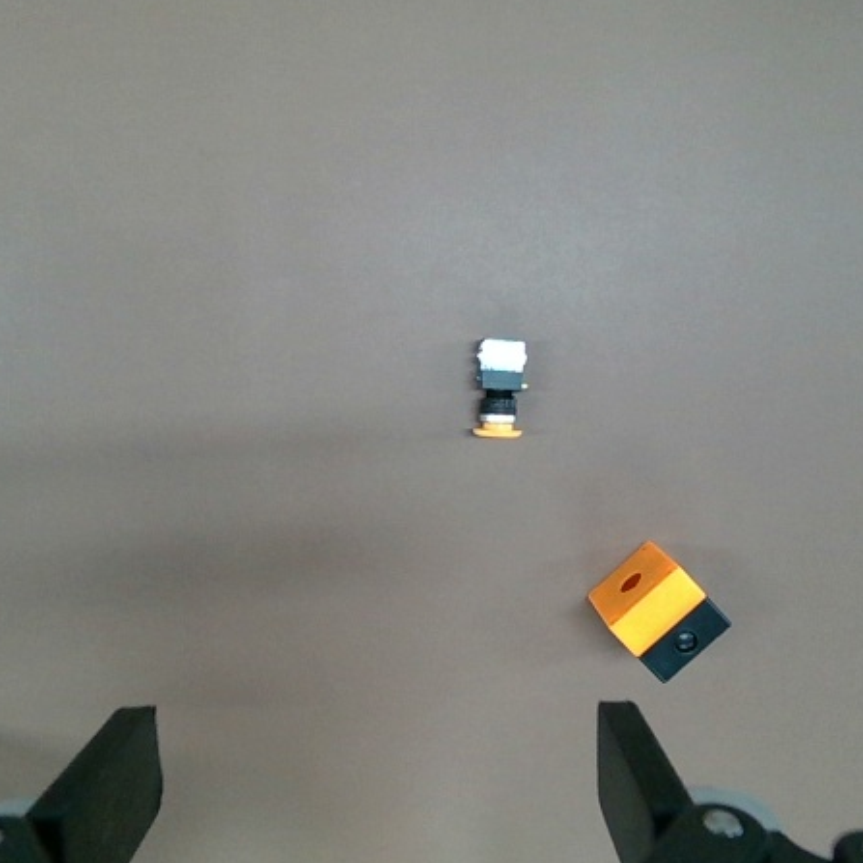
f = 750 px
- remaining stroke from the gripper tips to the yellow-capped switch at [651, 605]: 15.2 inches
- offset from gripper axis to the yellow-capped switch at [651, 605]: 7.2 inches right, 4.2 inches down
